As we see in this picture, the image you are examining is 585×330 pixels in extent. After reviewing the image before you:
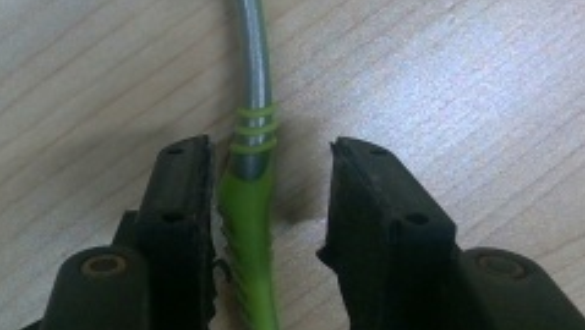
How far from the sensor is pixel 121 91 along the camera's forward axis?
0.107 m

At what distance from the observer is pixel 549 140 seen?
126mm

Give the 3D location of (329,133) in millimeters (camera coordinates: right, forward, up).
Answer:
(7, 117, 7)

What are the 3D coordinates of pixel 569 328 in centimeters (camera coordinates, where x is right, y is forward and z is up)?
(3.0, 6.3, -1.8)

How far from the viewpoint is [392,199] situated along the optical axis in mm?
78

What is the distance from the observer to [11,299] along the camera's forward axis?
11.1 cm

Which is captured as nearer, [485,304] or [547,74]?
[485,304]

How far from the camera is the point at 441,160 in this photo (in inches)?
4.83

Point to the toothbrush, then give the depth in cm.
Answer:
[250,228], 9.4 cm

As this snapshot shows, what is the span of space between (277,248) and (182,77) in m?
0.043

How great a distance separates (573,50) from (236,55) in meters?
0.073

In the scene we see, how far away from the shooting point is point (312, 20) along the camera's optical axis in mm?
111

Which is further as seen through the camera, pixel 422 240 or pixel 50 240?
pixel 50 240

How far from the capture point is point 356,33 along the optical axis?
11.3 centimetres

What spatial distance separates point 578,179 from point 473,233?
1.04 inches

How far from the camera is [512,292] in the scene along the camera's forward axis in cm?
6.8

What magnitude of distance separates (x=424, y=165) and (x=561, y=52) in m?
0.038

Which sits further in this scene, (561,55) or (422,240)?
(561,55)
